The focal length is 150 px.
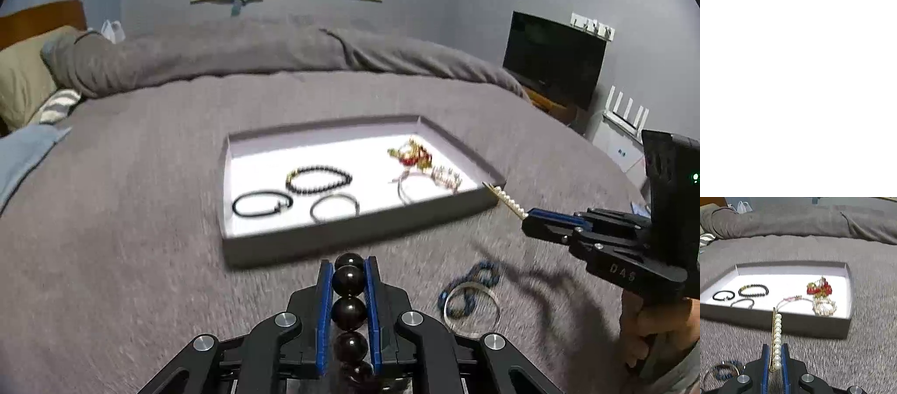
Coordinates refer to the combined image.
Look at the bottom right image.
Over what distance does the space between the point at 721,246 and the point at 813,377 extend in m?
0.899

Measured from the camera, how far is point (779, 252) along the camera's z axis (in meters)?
0.549

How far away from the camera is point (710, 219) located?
3.144 ft

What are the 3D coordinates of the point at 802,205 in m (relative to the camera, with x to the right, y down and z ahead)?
(0.069, -0.808, 1.220)

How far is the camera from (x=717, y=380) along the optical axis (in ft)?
0.455

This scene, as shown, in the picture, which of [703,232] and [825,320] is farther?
[703,232]

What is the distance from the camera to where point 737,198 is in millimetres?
1798

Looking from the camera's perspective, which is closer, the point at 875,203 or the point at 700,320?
the point at 700,320

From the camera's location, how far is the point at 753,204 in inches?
84.76

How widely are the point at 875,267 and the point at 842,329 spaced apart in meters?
0.279

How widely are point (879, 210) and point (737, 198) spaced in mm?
1842

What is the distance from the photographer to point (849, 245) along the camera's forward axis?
1.858 ft

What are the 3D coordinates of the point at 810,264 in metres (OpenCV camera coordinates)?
(0.029, -0.071, 0.347)

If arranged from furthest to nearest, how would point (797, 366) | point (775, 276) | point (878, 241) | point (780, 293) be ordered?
point (878, 241)
point (775, 276)
point (780, 293)
point (797, 366)

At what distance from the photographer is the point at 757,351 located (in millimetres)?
178

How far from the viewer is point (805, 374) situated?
0.079 metres

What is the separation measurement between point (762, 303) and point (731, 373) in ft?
0.490
